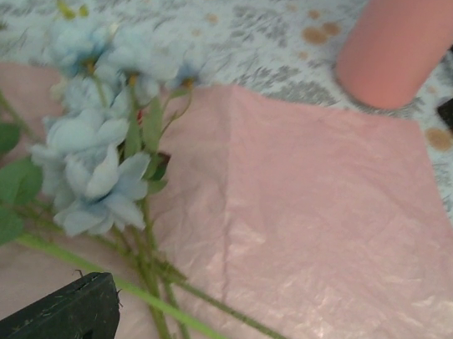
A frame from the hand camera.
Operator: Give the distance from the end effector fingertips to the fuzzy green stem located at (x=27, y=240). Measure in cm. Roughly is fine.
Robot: 29
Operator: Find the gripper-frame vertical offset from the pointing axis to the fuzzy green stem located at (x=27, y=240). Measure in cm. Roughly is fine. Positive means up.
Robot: -11
